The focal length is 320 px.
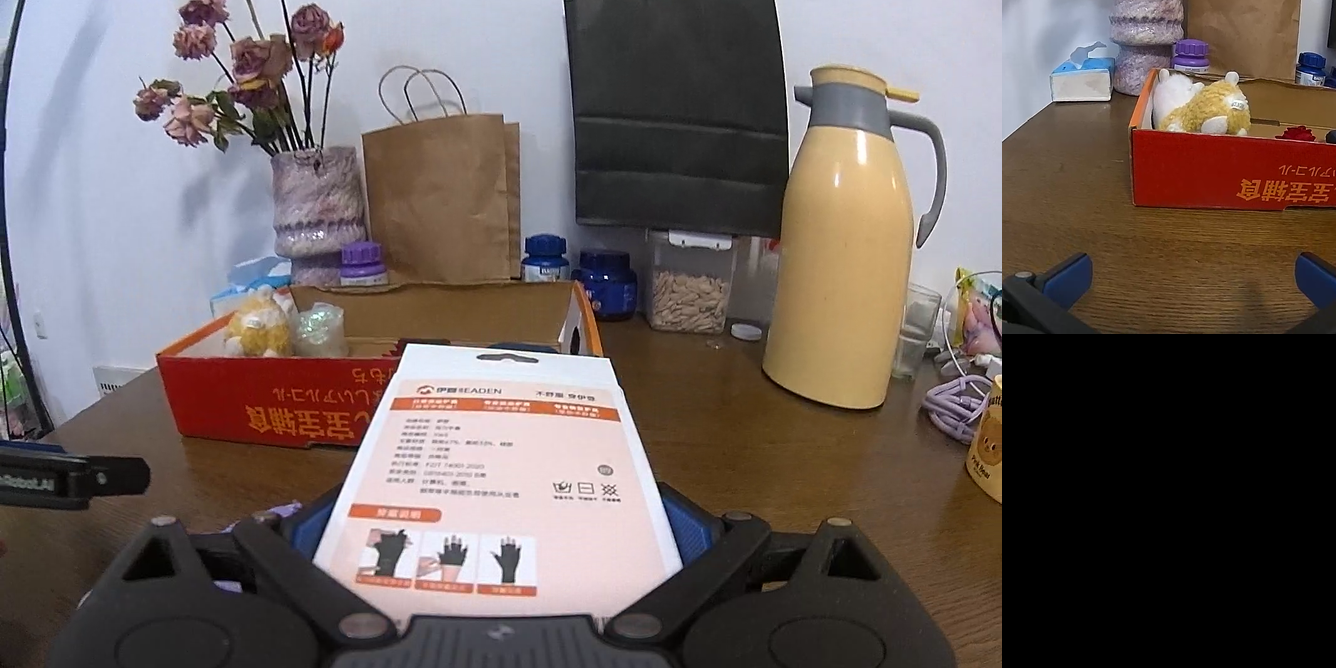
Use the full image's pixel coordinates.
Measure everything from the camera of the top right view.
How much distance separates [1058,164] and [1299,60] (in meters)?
0.467

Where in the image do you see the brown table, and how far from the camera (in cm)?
(1034, 191), 28.1 cm

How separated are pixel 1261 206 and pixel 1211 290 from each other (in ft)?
0.321

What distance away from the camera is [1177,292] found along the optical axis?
0.188 m

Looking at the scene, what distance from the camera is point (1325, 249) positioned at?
221 millimetres

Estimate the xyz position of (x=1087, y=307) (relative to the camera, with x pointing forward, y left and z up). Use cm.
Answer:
(17.4, 5.1, -8.4)

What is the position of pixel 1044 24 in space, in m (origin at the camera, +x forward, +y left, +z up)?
(0.604, 0.273, 0.308)

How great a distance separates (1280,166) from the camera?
0.237 m

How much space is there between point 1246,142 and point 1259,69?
0.347 meters

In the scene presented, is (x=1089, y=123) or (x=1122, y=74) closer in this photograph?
(x=1089, y=123)

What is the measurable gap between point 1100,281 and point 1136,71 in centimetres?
40.5

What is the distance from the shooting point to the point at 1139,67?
520 mm

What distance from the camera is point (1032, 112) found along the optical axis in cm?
70.6

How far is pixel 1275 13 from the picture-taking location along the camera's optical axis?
1.575 ft

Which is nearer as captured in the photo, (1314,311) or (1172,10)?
(1314,311)

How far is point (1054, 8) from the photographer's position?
0.587 meters

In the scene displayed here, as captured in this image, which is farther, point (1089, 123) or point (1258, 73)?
point (1258, 73)

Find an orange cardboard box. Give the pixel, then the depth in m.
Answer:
(1282,178), 0.243 m

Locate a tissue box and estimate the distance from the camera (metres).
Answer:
(1083, 80), 0.494 metres

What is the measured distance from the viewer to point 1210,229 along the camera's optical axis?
0.243 meters
